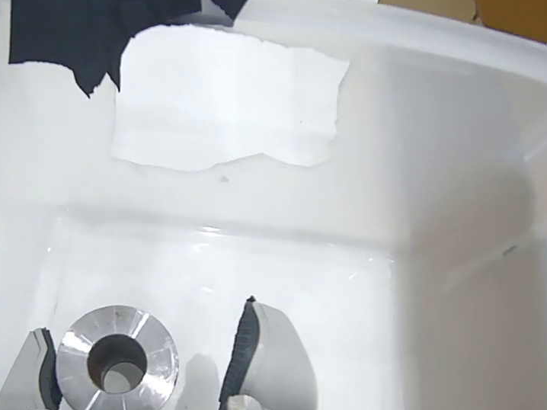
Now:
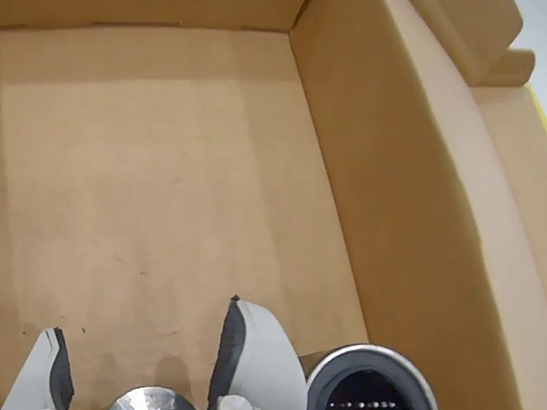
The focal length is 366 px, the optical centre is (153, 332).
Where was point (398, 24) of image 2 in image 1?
out of view
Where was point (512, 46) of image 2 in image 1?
out of view
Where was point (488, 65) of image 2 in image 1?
out of view
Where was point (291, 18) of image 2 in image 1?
out of view
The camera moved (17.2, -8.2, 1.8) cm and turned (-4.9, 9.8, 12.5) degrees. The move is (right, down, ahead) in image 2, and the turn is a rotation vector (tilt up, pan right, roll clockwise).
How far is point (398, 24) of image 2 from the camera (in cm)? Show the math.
In image 1: out of view, so can't triangulate
Depth: about 16.0 cm
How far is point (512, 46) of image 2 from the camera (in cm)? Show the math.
In image 1: out of view, so can't triangulate
Depth: about 25.3 cm
